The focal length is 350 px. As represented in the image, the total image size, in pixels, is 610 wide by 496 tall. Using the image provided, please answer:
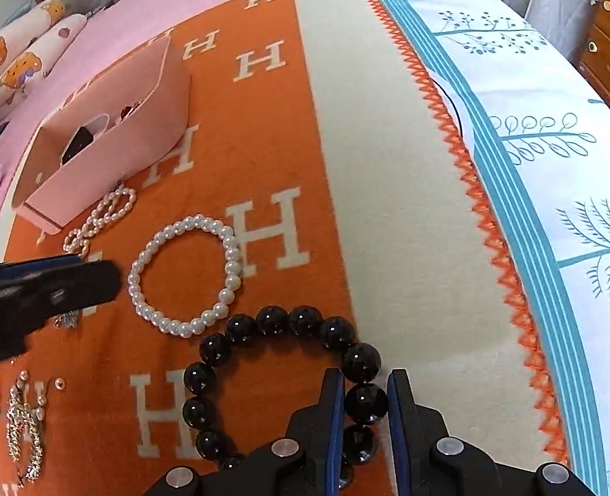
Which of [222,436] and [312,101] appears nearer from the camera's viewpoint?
[222,436]

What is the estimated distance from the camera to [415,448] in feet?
0.230

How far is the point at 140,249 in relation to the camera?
200 millimetres

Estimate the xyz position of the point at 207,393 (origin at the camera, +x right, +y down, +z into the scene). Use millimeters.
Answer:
(-47, 64, 145)

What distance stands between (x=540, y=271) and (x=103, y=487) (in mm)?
264

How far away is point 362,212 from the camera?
0.541 feet

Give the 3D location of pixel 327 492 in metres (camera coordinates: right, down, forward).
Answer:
(0.003, 0.054, 0.062)

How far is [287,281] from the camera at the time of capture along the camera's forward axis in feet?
0.524

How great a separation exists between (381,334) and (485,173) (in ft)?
0.326

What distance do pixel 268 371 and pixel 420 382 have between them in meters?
0.065

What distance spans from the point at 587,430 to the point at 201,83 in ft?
1.150

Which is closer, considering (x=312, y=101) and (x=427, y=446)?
(x=427, y=446)

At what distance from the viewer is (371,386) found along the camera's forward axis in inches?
4.47

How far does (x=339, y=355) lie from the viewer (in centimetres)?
13.8

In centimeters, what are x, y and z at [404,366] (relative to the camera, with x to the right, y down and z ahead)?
(3.9, 4.7, 12.8)

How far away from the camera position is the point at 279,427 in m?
0.131

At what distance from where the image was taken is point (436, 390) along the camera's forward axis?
0.120m

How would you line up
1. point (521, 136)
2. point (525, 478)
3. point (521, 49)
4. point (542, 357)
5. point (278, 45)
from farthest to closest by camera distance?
point (278, 45)
point (521, 49)
point (521, 136)
point (542, 357)
point (525, 478)

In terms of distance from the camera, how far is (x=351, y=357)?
121 mm

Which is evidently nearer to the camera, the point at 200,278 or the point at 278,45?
the point at 200,278

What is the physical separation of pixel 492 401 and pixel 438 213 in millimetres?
88

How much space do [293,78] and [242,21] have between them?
16.3 cm

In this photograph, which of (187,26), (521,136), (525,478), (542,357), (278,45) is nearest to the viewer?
(525,478)
